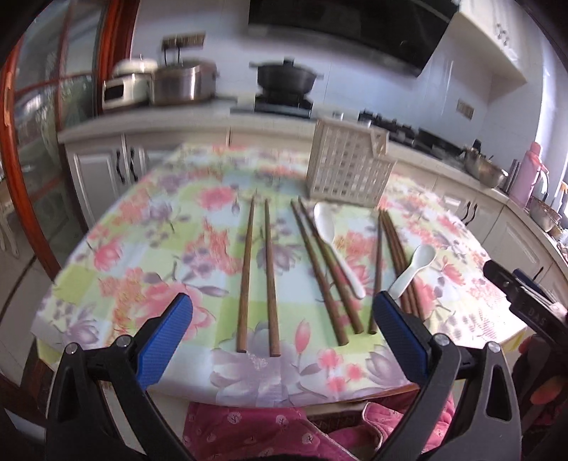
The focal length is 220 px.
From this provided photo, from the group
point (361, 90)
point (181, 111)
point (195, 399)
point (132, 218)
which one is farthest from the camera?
point (361, 90)

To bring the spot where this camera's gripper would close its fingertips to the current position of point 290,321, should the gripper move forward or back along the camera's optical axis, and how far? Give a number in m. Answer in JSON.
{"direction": "forward", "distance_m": 0.071}

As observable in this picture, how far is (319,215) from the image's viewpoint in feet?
1.052

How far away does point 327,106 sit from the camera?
39.94 inches

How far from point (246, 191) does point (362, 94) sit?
102.2cm

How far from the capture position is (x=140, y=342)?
6.5 cm

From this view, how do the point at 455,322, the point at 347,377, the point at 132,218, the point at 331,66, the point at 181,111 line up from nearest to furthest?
the point at 347,377 → the point at 455,322 → the point at 132,218 → the point at 181,111 → the point at 331,66

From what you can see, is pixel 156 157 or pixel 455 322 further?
pixel 156 157

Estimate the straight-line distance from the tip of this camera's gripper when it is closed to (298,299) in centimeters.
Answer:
10.1

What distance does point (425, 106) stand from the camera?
0.961 meters

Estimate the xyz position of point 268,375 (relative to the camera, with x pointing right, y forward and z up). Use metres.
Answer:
(-0.012, 0.156, -0.119)

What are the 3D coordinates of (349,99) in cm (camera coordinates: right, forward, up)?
(35.8, 98.9, 72.7)

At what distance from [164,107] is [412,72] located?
121.1 centimetres

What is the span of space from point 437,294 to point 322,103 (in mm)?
1092

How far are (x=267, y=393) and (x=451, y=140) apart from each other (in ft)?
5.481

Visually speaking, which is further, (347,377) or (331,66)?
(331,66)

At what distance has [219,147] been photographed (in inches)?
22.90

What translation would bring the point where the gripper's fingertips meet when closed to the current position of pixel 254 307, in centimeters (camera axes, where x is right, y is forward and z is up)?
(-2.9, 7.8, -3.9)

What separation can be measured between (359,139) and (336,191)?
106 mm

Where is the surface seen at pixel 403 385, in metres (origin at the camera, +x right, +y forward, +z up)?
(0.117, 0.150, -0.148)

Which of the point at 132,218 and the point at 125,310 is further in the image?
the point at 132,218

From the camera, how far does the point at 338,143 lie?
1.088 feet

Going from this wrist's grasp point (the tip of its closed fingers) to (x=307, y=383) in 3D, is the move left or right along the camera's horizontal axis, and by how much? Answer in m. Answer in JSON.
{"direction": "right", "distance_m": 0.021}

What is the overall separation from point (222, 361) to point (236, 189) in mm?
301

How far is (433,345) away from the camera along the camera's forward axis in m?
0.061

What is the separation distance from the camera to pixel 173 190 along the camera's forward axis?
36.3 centimetres

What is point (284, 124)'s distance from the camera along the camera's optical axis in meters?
0.547
